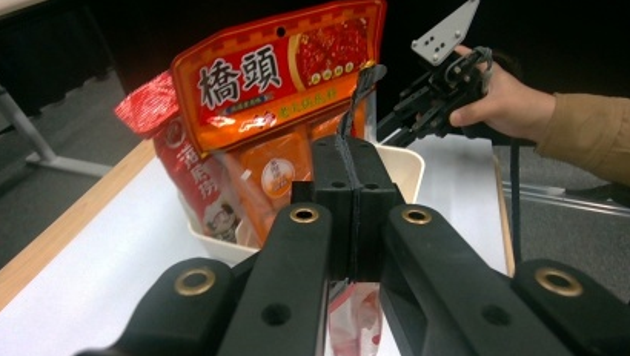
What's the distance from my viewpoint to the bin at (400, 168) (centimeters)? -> 36.9
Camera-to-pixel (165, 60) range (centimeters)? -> 142.8
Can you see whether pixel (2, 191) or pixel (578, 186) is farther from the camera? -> pixel (2, 191)
